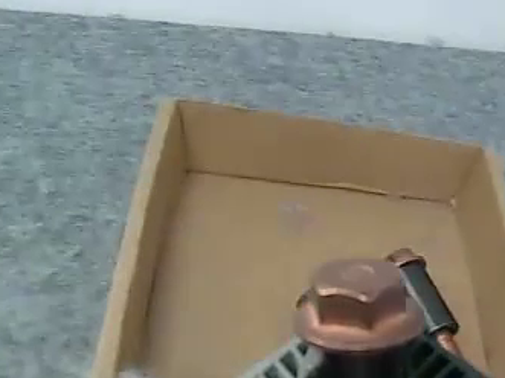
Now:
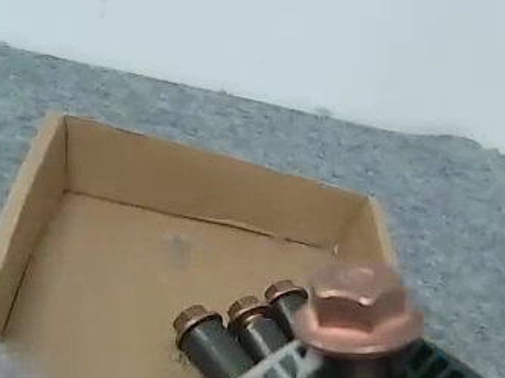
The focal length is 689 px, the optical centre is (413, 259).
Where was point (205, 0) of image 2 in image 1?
out of view
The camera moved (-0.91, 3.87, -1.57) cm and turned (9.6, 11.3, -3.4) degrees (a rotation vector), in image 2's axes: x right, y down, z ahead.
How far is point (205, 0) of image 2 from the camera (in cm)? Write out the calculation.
Same point in image 1: out of view, so can't triangulate
Depth ~ 45.0 cm
